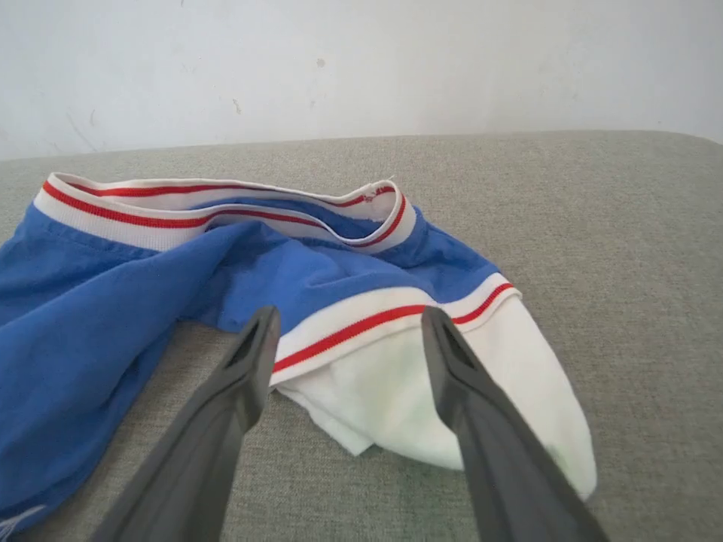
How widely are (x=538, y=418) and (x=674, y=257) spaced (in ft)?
0.521

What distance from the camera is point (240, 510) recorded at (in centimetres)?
13.4

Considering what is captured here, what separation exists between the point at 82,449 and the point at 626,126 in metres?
0.614

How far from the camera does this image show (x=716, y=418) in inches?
5.81

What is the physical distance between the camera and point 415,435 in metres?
0.133

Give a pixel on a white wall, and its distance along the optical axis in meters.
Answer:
(324, 68), 0.473 meters

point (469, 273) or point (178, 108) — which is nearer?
point (469, 273)

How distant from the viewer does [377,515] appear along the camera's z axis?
0.130 meters

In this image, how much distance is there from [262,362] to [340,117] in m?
0.478

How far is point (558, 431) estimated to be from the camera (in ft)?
0.433

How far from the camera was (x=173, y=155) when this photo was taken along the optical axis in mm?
381

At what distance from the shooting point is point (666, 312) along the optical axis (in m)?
0.189

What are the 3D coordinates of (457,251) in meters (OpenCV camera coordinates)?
(0.052, -0.011, 0.202)

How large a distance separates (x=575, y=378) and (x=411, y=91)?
41.8 cm

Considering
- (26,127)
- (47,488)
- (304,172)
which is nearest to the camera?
(47,488)

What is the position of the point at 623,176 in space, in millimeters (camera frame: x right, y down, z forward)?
(205, -74, 296)

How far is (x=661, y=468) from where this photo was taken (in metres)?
0.136

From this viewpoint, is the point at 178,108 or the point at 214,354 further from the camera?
the point at 178,108
